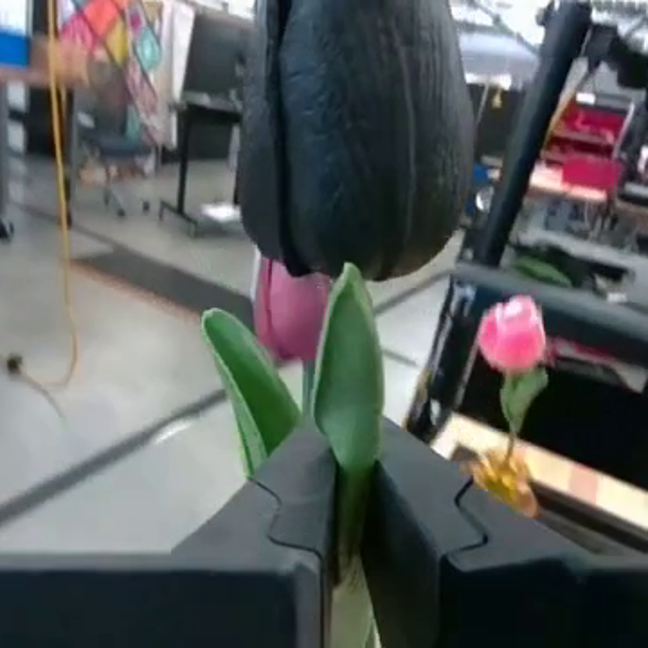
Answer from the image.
Turning the camera which way, left or right, would succeed in moving the yellow vase toward the centre of the frame?
right
Could the gripper sweep through the whole right half of the photo and hit the yellow vase?
yes
